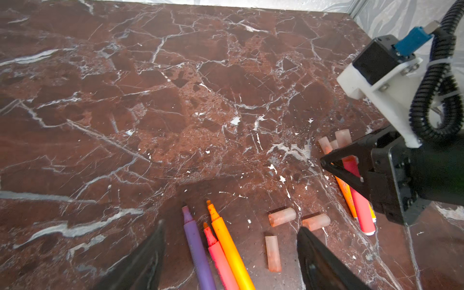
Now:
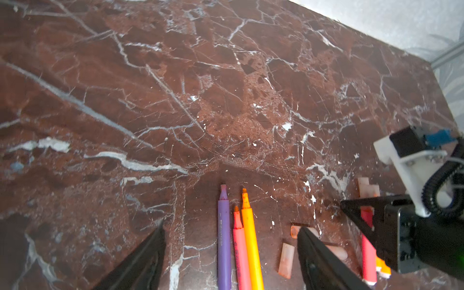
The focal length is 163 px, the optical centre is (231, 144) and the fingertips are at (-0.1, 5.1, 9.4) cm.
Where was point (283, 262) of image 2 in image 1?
[270, 256]
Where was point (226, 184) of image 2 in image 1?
[187, 205]
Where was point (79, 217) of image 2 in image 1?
out of view
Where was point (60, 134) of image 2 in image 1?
out of view
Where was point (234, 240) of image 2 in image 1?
[212, 258]
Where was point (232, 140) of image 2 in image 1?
[183, 157]
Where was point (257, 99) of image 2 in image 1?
[198, 107]
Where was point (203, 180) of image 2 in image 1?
[162, 211]
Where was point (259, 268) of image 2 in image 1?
[247, 275]
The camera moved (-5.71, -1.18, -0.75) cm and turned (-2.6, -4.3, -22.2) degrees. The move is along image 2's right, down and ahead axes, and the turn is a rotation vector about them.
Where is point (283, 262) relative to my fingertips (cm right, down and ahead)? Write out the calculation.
Match in image 1: (270, 256)
Lens distortion: small
Corrected for the turn = (270, 256) rotated by (2.6, 4.3, 22.2) degrees = (238, 255)
Parallax in x = 238 - 283 = -45 px
Pixels from centre = 238 - 231 = 7 px
Depth = (focal length · move right - pixels from centre · move ahead) / parallax = (163 · (-5.71) - 7 · (-0.75)) / (-45) = (-930.73 - (-5.25)) / (-45) = -925.48 / (-45) = 20.6 cm
Right of the camera ≈ 6.7 cm
Down from the camera ≈ 14.0 cm
From the fingertips = (right, down, depth) - fingertips = (6.7, 14.0, 20.6) - (-0.1, 5.1, 9.4) = (6.8, 8.9, 11.2) cm
Between the fingers? no
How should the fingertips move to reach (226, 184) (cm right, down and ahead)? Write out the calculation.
Match in image 1: (187, 205)
Lens distortion: small
Corrected for the turn = (187, 205) rotated by (2.6, 4.3, 22.2) degrees = (183, 178)
Parallax in x = 183 - 226 = -43 px
Pixels from centre = 183 - 231 = -48 px
Depth = (focal length · move right - pixels from centre · move ahead) / parallax = (163 · (-5.71) - (-48) · (-0.75)) / (-43) = (-930.73 - 36) / (-43) = -966.73 / (-43) = 22.5 cm
Right of the camera ≈ -0.7 cm
Down from the camera ≈ 5.3 cm
From the fingertips = (right, down, depth) - fingertips = (-0.7, 5.3, 22.5) - (-0.1, 5.1, 9.4) = (-0.6, 0.2, 13.1) cm
Between the fingers? no
